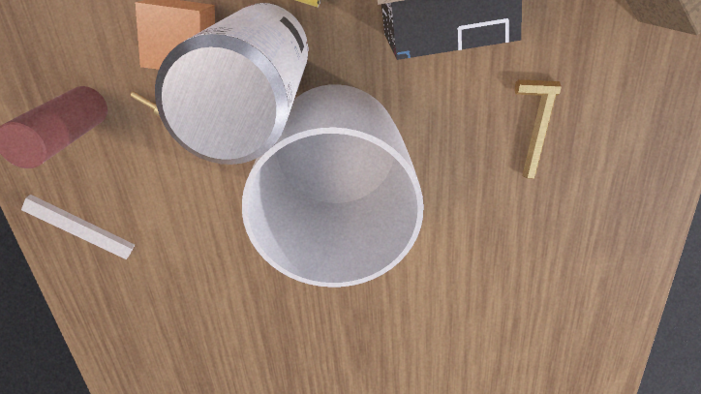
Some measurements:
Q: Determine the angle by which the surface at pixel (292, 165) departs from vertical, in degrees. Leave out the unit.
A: 90
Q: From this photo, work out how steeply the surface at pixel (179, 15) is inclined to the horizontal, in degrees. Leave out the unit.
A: 0
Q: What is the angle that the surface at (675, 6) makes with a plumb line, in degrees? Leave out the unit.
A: 0
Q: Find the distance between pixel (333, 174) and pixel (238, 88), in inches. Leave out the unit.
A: 6.3
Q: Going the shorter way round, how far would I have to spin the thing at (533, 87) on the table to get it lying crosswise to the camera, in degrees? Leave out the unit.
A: 87
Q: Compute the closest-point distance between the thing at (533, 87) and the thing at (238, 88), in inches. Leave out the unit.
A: 5.5
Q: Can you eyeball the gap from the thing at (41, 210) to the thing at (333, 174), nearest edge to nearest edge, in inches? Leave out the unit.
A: 5.3
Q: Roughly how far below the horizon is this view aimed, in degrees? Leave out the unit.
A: 63
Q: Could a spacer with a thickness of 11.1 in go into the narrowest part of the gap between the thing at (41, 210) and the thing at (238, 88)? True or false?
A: false
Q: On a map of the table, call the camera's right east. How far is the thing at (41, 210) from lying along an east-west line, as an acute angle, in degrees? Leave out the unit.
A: 34
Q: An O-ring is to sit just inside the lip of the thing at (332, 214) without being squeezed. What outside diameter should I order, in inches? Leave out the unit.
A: 3.5
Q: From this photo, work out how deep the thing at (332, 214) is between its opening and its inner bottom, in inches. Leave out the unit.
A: 3.6
